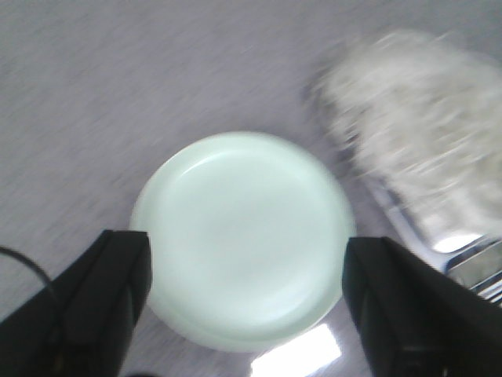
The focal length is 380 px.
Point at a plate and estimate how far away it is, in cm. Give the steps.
Pixel: (245, 216)
Edges: (219, 134), (271, 345)
Size in the image = sqrt((271 - 219)^2 + (345 - 134)^2) = 217 px
Actual size ≈ 18.3 cm
Depth = focal length * actual size / size in the image = 380 * 18.3 / 217 = 32.0 cm
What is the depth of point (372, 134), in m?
0.343
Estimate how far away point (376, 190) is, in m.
0.361
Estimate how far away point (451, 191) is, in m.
0.332
